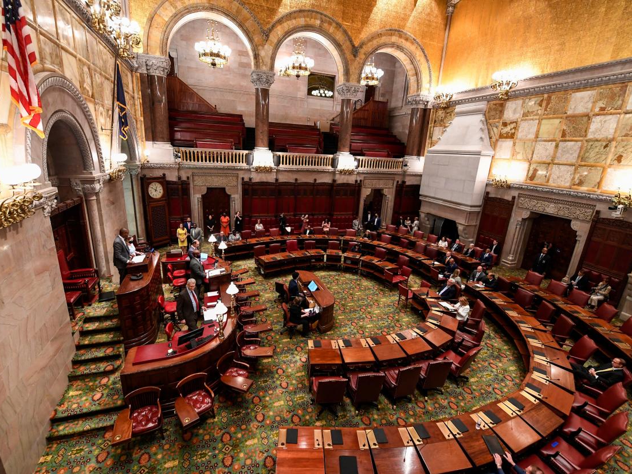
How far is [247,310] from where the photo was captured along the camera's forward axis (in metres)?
8.37

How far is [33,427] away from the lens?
4.85 meters

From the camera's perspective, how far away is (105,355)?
6598mm

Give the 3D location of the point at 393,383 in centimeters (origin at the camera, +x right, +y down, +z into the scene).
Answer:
(167, 314, 642)

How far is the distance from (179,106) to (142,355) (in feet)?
55.2

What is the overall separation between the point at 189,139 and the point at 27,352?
1334 centimetres

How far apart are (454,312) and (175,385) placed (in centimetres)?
741

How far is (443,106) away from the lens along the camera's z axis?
17662 mm

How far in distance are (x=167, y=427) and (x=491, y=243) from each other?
15.4 m

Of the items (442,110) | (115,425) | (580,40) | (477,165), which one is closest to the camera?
(115,425)

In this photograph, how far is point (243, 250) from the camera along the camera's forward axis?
13.9 meters

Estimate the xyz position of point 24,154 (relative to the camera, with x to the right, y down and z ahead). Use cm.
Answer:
(-489, -139, 495)

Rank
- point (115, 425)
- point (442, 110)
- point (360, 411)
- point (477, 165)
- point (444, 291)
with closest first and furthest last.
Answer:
point (115, 425), point (360, 411), point (444, 291), point (477, 165), point (442, 110)

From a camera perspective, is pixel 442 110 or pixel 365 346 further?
pixel 442 110

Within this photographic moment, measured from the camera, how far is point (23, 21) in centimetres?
433

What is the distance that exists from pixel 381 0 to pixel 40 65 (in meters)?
16.5

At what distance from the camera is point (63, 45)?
6.54 m

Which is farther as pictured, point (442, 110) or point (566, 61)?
point (442, 110)

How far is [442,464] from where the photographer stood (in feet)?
14.2

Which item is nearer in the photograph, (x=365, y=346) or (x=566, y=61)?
(x=365, y=346)

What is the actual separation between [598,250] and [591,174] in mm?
2862

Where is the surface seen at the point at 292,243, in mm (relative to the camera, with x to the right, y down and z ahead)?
(-1060, 304, 13303)

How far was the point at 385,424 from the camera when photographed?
6.01 metres
